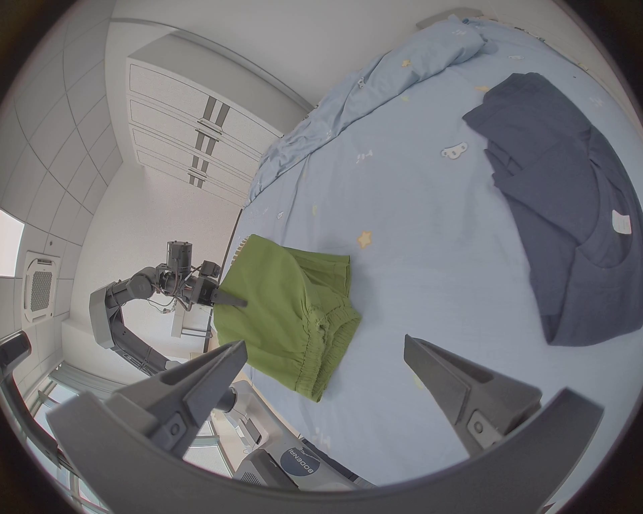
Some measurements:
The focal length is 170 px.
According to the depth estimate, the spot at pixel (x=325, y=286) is 298 millimetres from the camera.
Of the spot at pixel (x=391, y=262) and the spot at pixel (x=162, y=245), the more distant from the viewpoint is the spot at pixel (x=162, y=245).
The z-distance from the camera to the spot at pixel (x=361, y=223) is 345 millimetres.
